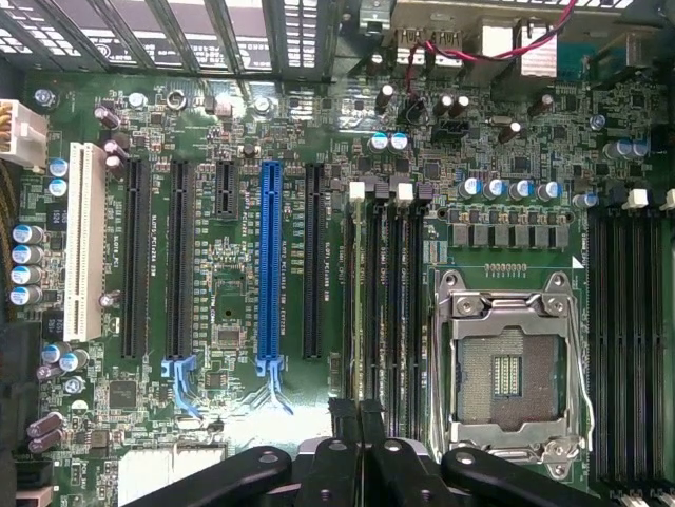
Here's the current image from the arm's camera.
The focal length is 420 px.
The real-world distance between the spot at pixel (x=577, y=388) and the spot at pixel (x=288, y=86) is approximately 20.9 centimetres.
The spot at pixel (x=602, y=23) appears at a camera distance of 18.6 centimetres.
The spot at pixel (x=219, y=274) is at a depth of 19.8 centimetres.
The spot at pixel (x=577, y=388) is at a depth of 20.8 centimetres.
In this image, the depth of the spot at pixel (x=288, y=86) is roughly 20.4 centimetres.
